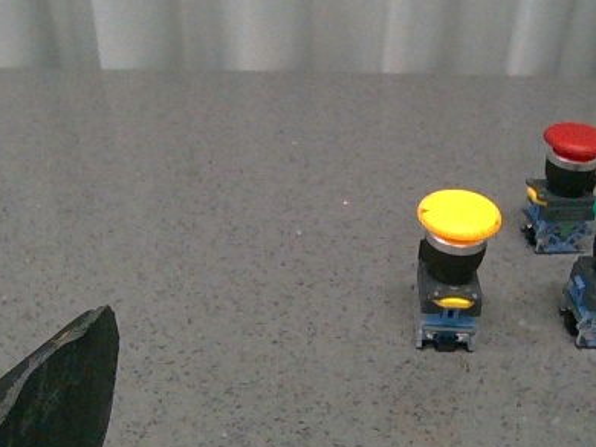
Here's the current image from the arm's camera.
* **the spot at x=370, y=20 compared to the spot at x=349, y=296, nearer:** the spot at x=349, y=296
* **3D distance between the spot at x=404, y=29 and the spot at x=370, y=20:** 1.5 inches
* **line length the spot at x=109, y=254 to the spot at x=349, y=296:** 5.9 inches
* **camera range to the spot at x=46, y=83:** 25.8 inches
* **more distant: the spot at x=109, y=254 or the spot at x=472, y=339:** the spot at x=109, y=254
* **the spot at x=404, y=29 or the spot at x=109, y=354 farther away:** the spot at x=404, y=29
